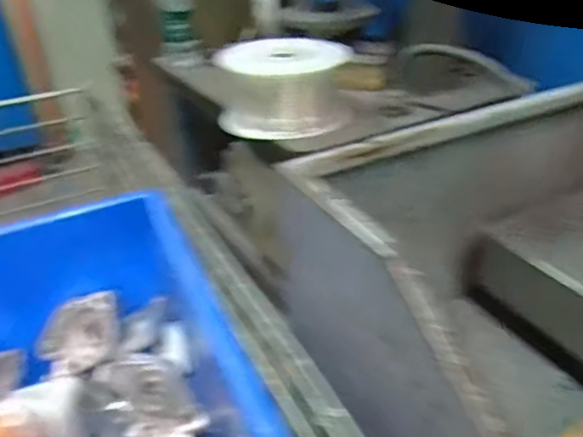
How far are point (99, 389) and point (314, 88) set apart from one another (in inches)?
36.43

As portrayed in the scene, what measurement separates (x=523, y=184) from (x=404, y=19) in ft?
3.206

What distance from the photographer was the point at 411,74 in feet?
4.639

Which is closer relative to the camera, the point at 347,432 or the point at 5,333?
the point at 347,432

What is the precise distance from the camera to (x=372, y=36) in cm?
170.7

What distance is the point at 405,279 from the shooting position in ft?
1.118

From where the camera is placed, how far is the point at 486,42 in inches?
54.48

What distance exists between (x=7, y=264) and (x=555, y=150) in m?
0.658

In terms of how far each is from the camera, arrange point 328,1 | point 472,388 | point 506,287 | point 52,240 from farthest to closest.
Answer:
point 328,1 > point 52,240 > point 506,287 > point 472,388

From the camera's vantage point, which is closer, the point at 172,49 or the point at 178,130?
the point at 172,49

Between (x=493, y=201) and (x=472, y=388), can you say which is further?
(x=493, y=201)

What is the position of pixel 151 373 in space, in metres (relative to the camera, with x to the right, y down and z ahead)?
(-0.160, 0.177, 0.617)

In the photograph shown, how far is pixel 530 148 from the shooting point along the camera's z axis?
602 mm

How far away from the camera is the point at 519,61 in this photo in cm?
136.1

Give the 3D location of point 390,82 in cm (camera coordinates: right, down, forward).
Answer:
(25.9, -35.6, 141.1)

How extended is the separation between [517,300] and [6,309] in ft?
2.026

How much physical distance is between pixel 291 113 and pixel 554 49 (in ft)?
2.170

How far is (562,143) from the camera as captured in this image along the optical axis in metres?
0.619

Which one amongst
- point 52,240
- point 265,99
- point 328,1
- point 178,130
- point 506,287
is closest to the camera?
point 506,287

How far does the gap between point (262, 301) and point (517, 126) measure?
0.351 metres

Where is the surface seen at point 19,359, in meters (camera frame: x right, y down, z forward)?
(-0.311, 0.160, 0.616)

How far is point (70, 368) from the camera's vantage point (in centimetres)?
63.1

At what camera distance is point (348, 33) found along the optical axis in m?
1.704
